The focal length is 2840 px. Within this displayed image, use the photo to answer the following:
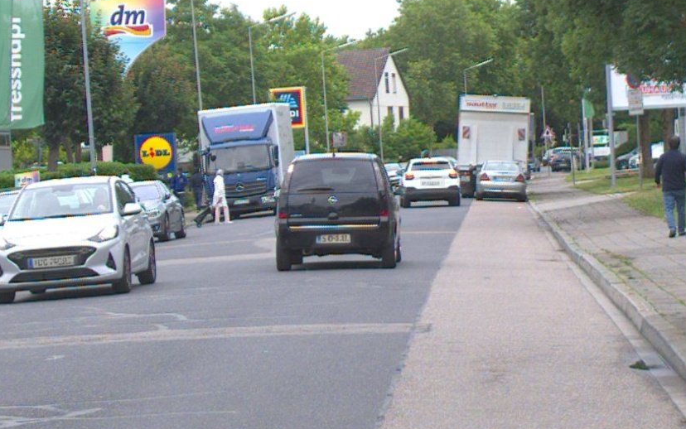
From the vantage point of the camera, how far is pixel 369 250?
39.3 metres

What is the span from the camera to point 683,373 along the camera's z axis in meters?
20.0

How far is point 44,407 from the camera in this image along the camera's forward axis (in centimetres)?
1768

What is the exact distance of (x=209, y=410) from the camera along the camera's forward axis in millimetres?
17249

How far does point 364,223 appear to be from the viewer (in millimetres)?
38418
